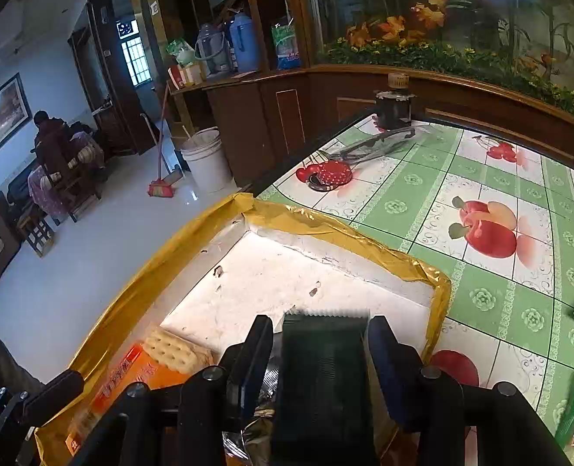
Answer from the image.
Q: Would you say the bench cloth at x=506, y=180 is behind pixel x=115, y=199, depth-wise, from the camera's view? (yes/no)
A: no
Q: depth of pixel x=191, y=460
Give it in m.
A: About 0.042 m.
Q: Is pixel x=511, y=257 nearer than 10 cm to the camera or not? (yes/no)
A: no
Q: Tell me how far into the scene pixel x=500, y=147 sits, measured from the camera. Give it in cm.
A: Depth: 30.1 cm.
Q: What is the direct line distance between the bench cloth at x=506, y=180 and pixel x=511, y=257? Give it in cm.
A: roughly 14.1 cm
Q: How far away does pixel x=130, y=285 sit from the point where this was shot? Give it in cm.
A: Around 17.1 cm.
